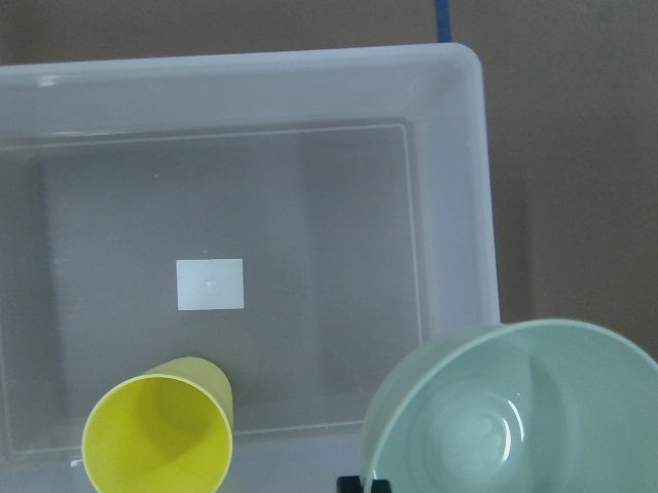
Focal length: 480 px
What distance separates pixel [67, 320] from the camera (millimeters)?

318

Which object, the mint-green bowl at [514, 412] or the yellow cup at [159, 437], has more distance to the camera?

yellow cup

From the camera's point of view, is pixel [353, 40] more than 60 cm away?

no

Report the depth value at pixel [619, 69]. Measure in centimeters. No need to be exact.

35

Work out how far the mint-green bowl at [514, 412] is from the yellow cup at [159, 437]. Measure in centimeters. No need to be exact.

21

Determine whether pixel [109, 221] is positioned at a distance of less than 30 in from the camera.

yes

